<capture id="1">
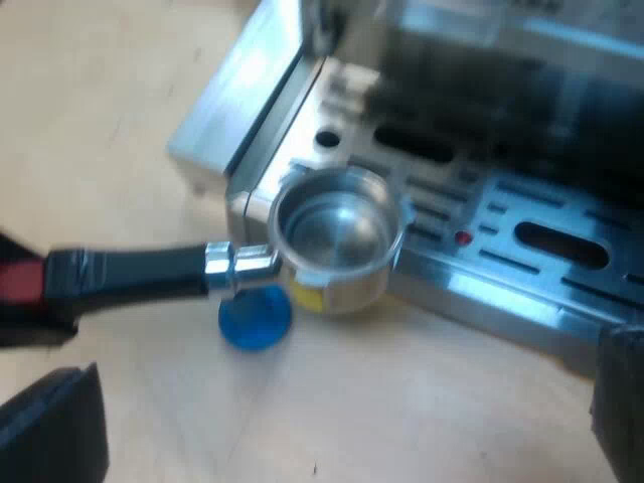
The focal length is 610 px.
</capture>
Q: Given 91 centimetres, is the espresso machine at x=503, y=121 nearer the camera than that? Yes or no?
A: Yes.
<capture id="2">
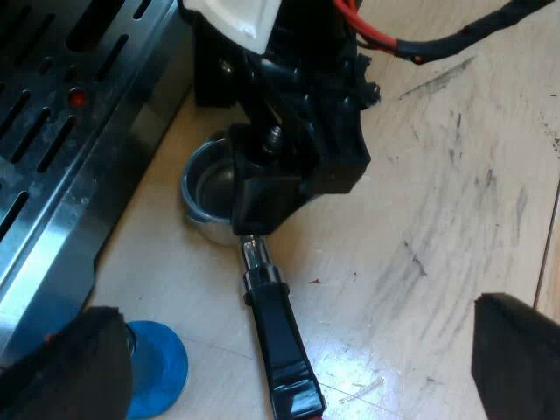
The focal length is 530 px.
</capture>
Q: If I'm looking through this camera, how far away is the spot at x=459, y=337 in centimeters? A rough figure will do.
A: 30 centimetres.
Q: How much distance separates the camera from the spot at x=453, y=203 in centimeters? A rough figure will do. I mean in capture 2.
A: 33 centimetres.
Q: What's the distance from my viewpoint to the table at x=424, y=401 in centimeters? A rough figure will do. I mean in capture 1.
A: 40 centimetres.
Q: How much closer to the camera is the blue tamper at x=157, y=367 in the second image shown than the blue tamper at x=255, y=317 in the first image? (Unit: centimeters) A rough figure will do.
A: 14 centimetres.
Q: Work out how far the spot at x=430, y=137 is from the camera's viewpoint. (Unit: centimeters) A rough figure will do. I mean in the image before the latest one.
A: 41 centimetres.
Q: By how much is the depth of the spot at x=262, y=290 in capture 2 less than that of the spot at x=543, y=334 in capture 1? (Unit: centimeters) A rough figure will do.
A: 9 centimetres.
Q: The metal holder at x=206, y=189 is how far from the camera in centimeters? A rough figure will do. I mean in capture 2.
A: 31 centimetres.
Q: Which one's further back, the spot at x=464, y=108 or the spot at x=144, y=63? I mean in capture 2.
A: The spot at x=464, y=108.
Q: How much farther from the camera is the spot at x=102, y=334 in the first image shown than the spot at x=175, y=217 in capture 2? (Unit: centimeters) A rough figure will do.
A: 12 centimetres.
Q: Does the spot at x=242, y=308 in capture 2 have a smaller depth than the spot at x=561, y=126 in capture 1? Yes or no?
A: Yes.
